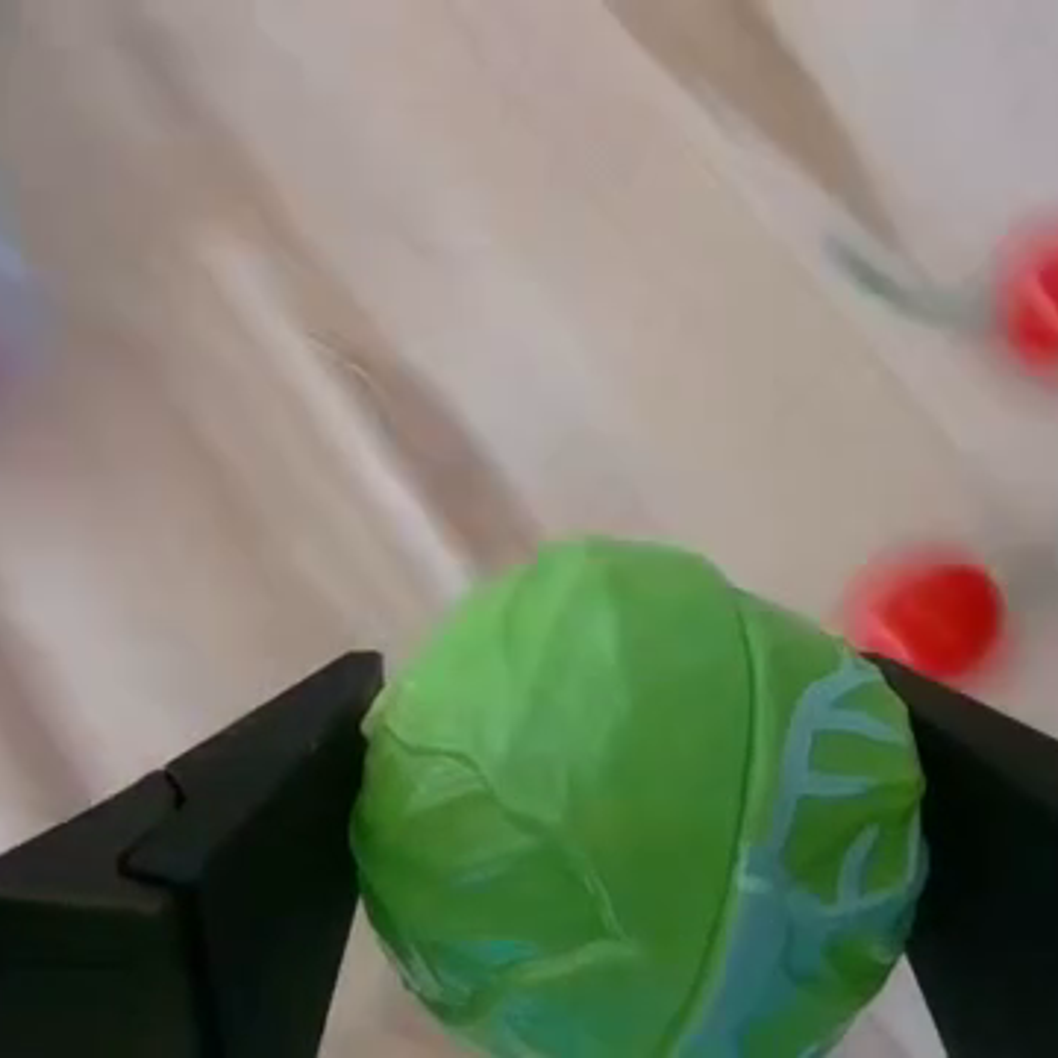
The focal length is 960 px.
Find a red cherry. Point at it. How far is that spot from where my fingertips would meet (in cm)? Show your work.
Where the fingertips would meet: at (633, 705), depth ≈ 11.0 cm
Red cherry: at (927, 615), depth ≈ 15.5 cm
Forward = object depth - fingertip depth = 15.5 - 11.0 = 4.5 cm
Right of the fingertips ≈ 5.2 cm
Down from the fingertips ≈ -0.7 cm
Total distance = √(forward² + right² + down²) = √(4.5² + 5.2² + (-0.7)²) = 6.9 cm
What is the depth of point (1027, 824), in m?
0.074
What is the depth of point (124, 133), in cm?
21.5
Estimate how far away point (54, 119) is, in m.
0.219
